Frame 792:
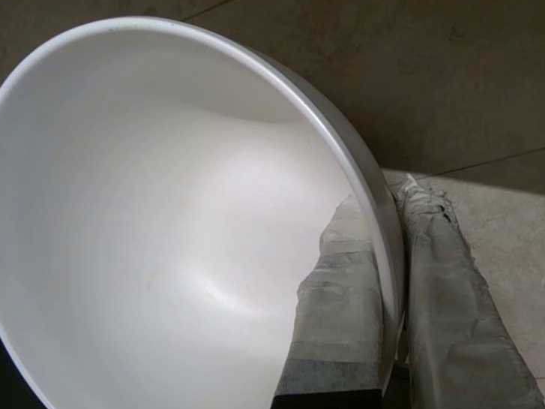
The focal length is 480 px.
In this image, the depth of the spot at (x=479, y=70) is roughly 616 millimetres.
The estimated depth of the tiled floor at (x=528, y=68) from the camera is 588 millimetres.
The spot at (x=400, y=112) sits 674 millimetres from the camera.
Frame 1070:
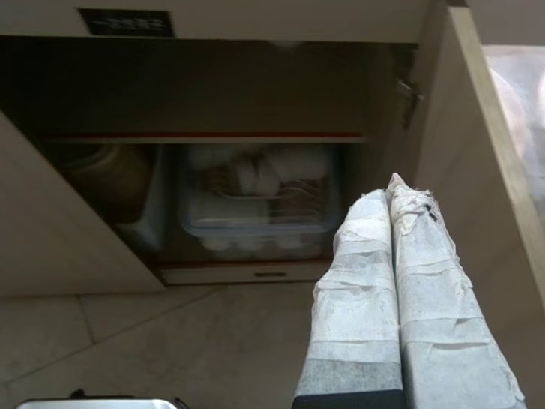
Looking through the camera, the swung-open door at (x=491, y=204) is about 320 millimetres away.
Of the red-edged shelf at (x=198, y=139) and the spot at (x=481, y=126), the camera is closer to the spot at (x=481, y=126).
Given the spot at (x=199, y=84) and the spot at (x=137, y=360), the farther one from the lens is the spot at (x=137, y=360).
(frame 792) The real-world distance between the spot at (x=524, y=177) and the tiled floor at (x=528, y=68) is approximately 141 millimetres.
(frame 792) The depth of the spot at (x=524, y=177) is 612 millimetres.
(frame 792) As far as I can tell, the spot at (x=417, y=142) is 670 millimetres from the camera.
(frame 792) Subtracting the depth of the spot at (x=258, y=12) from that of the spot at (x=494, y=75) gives -137 millimetres.
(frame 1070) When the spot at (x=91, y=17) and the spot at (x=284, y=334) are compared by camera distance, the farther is the spot at (x=284, y=334).
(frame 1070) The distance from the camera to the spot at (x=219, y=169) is 973 millimetres.
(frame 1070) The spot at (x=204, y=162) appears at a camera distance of 982 millimetres.
